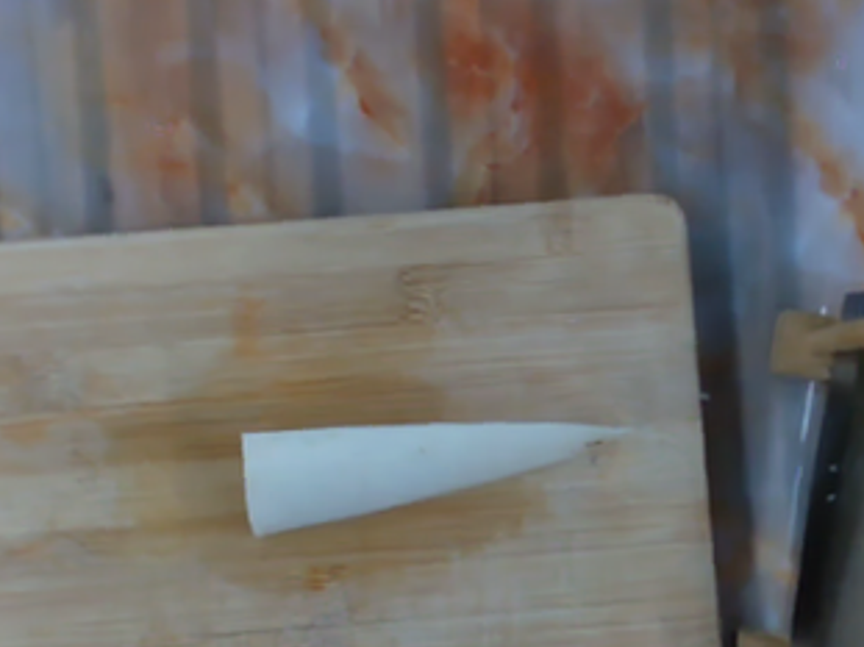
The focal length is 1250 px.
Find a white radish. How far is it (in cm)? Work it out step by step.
Pixel: (334, 473)
Edges: (244, 485), (560, 462)
Size in pixels = √((560 - 244)² + (485 - 462)²) = 317 px
Real size ≈ 10.7 cm
Depth = focal length · real size / size in pixels = 1250 · 10.7 / 317 = 42.2 cm
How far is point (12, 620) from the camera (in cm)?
42.9
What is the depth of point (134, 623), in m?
0.429
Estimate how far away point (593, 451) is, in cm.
42.9
